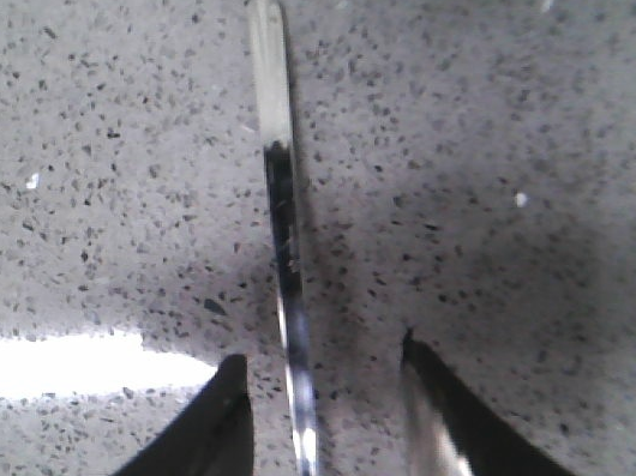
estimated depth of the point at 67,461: 6.3 in
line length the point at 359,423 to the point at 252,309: 1.7 in
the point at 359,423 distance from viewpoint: 6.3 in
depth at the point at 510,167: 6.2 in
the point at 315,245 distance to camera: 6.2 in
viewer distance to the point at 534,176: 6.2 in
